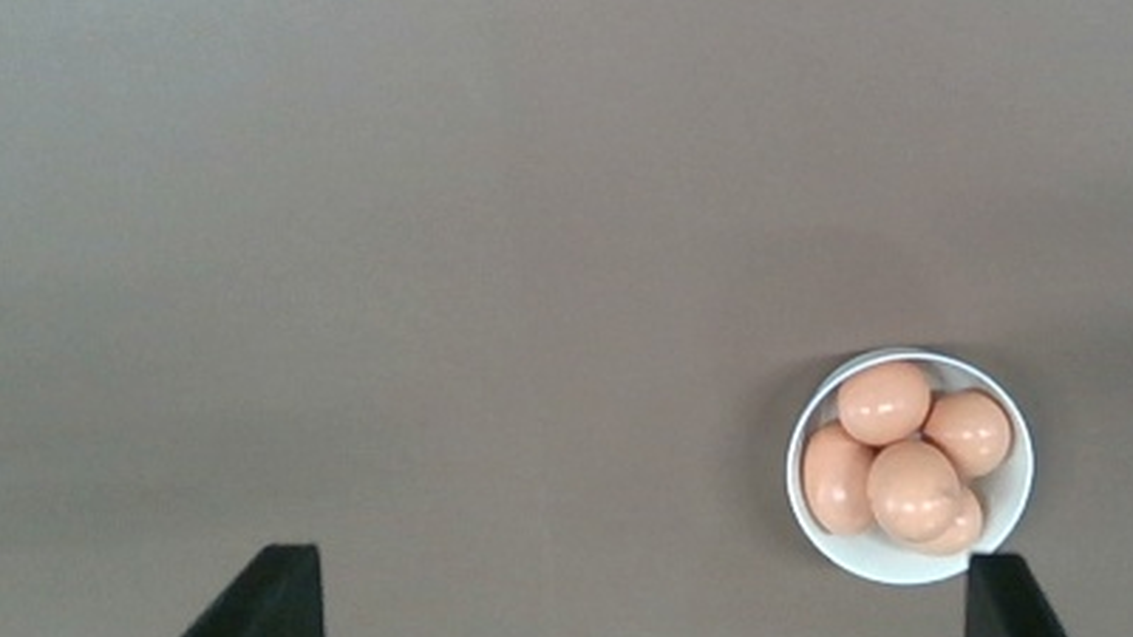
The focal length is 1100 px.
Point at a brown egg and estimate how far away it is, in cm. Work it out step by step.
Position in the image: (837, 462)
Endpoints: (835, 533), (839, 429)
Size in pixels = √((839 − 835)² + (533 − 429)²) = 104 px
Actual size ≈ 5.0 cm
Distance from the camera = focal length × actual size / size in pixels = 1100 × 5.0 / 104 = 52.9 cm
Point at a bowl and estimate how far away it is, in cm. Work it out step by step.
Position in the image: (873, 553)
Endpoints: (788, 467), (1032, 467)
Size in pixels = 1032 − 788 = 244 px
Actual size ≈ 12.0 cm
Distance from the camera = focal length × actual size / size in pixels = 1100 × 12.0 / 244 = 54.1 cm
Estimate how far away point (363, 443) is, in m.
0.574
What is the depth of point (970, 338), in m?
0.563
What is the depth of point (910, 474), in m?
0.501
